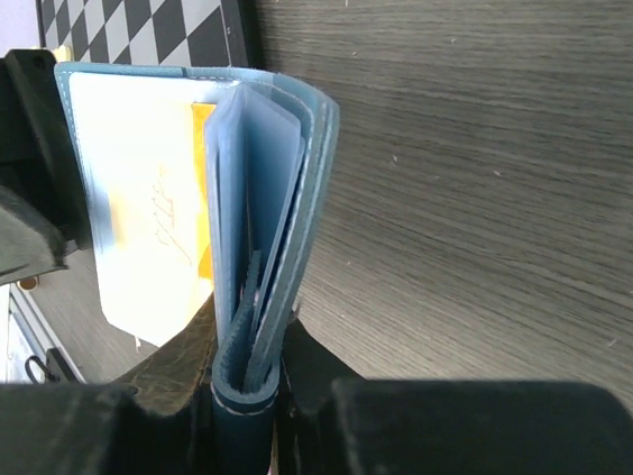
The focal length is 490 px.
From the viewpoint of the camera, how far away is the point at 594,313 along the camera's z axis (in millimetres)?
165

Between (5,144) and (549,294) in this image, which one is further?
(5,144)

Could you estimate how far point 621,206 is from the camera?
159mm

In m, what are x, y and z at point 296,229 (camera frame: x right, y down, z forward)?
(-0.004, -0.001, 0.091)

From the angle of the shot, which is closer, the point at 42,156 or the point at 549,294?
the point at 549,294

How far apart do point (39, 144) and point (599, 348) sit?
234 millimetres

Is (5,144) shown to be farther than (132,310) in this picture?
Yes

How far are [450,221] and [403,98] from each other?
56mm

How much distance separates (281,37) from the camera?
0.849ft

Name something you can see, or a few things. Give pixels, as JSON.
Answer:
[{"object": "orange-tan card", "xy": [202, 191]}]

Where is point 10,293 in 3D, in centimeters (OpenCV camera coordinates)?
(-46.2, 8.5, 68.0)

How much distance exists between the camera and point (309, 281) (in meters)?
0.252

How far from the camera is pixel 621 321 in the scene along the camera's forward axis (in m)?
0.160

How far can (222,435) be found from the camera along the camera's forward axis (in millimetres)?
79

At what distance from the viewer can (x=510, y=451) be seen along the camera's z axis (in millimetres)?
33

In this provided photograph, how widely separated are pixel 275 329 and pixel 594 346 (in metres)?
0.126

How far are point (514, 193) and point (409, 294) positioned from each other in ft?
0.193

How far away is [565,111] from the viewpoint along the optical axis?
0.169 metres
